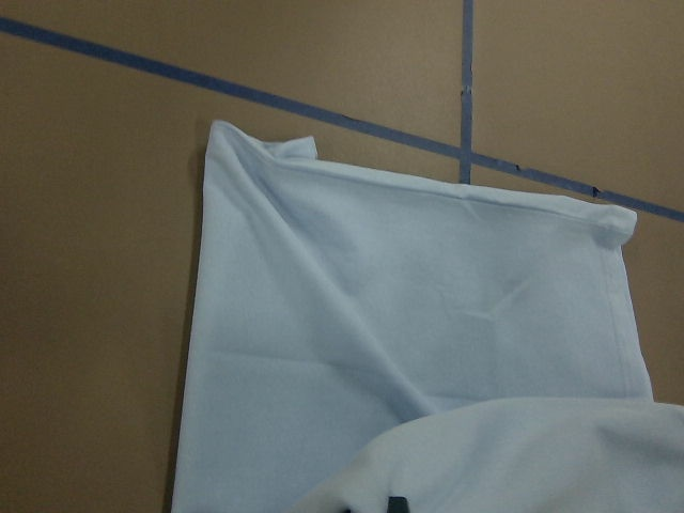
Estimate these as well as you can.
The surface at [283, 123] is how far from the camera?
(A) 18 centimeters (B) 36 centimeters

B

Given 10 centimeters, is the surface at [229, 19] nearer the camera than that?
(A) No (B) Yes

A

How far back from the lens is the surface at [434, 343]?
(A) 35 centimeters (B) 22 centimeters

A

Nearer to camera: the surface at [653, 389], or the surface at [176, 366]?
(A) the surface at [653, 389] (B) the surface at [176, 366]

B

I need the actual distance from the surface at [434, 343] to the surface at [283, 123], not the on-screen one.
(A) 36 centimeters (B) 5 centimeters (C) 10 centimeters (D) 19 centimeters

D

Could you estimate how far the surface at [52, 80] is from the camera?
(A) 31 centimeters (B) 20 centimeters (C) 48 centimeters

A

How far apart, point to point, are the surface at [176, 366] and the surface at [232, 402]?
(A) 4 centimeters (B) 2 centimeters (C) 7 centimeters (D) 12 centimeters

A

